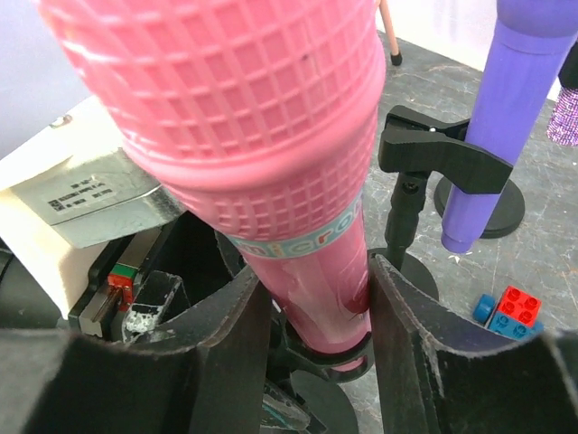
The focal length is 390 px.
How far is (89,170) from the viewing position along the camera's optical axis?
102 mm

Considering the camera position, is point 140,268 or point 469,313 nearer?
point 140,268

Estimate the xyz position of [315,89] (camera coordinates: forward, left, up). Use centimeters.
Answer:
(5.4, -0.4, 1.8)

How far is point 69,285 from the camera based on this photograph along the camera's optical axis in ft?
0.417

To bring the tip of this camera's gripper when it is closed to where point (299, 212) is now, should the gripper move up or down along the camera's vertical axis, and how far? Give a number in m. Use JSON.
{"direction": "up", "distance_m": 0.018}

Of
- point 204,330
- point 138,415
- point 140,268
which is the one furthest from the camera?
point 140,268

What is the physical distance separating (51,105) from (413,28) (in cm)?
63.9

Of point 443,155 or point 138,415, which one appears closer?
point 138,415

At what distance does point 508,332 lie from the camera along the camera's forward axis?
0.328 meters

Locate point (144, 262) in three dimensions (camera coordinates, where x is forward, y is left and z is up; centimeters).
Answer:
(14.1, 5.0, -1.6)

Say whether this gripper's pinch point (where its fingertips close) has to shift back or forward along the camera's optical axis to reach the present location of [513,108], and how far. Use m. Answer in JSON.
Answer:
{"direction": "forward", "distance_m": 0.042}

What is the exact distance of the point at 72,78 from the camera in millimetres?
621

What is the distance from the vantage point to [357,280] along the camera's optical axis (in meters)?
0.111

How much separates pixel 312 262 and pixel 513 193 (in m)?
0.463

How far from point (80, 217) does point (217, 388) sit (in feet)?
0.239

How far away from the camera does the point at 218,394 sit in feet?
0.222

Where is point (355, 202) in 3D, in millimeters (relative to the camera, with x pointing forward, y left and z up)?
(83, -14, 3)

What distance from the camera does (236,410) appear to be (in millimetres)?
79

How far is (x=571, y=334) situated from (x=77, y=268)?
134 millimetres

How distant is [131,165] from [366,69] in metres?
0.065

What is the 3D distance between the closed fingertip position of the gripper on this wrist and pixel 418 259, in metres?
0.298

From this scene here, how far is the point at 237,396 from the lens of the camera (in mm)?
80

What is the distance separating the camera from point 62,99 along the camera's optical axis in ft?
2.060

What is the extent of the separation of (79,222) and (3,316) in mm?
72

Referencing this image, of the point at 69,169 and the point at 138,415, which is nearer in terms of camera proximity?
the point at 138,415

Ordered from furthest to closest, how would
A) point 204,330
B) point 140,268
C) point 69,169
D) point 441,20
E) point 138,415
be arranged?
point 441,20
point 140,268
point 69,169
point 204,330
point 138,415

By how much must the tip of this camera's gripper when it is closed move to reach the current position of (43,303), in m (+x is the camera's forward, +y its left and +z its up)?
(0.005, 0.104, -0.015)
